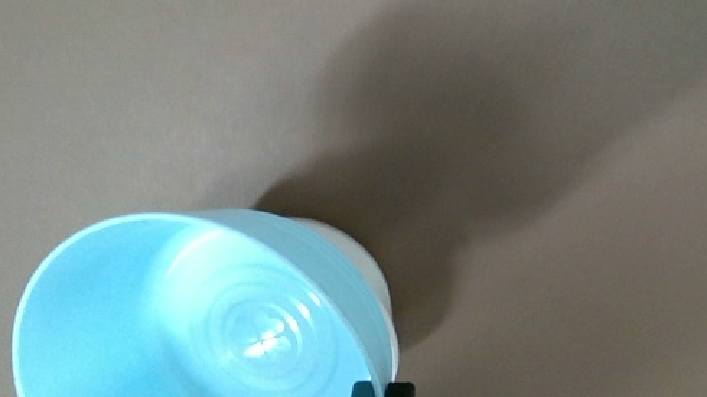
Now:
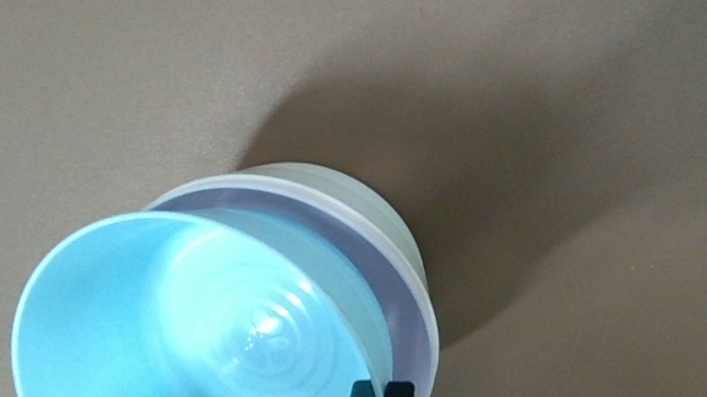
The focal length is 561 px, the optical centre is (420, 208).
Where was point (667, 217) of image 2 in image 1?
[566, 254]
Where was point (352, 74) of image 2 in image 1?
[335, 152]
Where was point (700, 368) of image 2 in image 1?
[595, 360]
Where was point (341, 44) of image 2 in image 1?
[326, 131]
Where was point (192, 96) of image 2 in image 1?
[213, 165]
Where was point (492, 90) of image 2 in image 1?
[437, 165]
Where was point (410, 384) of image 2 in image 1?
on the gripper
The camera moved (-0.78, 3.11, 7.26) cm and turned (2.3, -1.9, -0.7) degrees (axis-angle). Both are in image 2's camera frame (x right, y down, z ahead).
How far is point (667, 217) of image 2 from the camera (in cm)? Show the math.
Match in image 1: (566, 254)
Lens distortion: small
Corrected for the turn = (566, 254) rotated by (-2.3, 1.9, 0.7) degrees = (586, 279)
Shift in x = 586 - 667 = -81 px
Pixels from centre = 586 - 420 = 166 px
Depth = (focal length × move right - pixels from centre × move ahead) / shift = (561 × (-0.78) - 166 × 7.26) / (-81) = (-437.58 - 1205.16) / (-81) = -1642.74 / (-81) = 20.3 cm
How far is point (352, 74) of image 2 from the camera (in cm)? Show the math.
Match in image 1: (335, 152)
Lens distortion: small
Corrected for the turn = (335, 152) rotated by (-2.3, 1.9, 0.7) degrees = (355, 174)
Shift in y = 174 - 74 = 100 px
Pixels from centre = 174 - 208 = -34 px
Depth = (focal length × move down - pixels from centre × move ahead) / shift = (561 × 3.11 - (-34) × 7.26) / 100 = (1744.71 - (-246.84)) / 100 = 1991.55 / 100 = 19.9 cm
